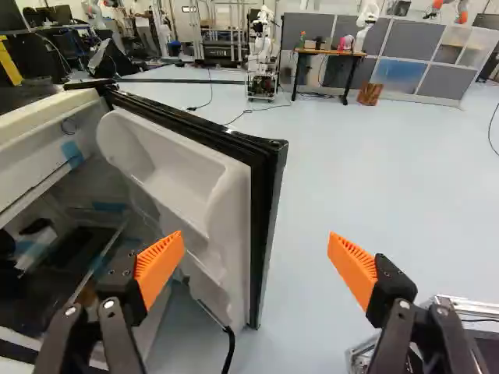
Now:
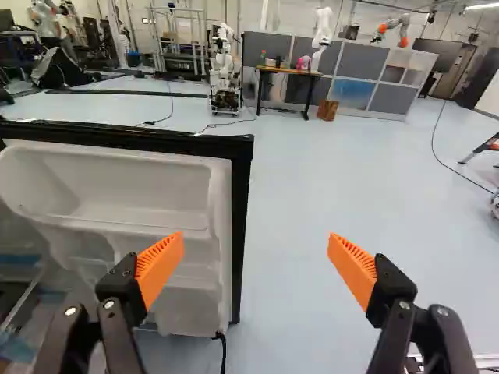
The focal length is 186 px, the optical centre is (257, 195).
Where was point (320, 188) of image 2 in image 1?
[356, 173]
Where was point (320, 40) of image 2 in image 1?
[366, 18]
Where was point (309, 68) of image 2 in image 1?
[352, 48]
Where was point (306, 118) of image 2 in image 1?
[345, 102]
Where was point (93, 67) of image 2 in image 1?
[139, 57]
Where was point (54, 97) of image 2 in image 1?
hidden
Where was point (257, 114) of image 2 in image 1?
[293, 99]
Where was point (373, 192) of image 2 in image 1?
[416, 180]
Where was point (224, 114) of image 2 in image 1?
[259, 99]
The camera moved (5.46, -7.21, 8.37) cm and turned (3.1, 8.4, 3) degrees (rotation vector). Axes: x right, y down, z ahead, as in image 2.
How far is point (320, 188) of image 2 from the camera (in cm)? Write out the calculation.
Same point in image 1: (356, 173)
Lens distortion: small
Without the rotation = (356, 173) rotated by (-3.1, -8.4, -3) degrees = (322, 180)
Shift in y = 180 - 188 = -8 px, too small to triangulate
Estimated depth: about 169.3 cm
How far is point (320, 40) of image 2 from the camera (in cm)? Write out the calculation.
Same point in image 1: (366, 18)
Lens distortion: too large to triangulate
Estimated depth: about 266.4 cm
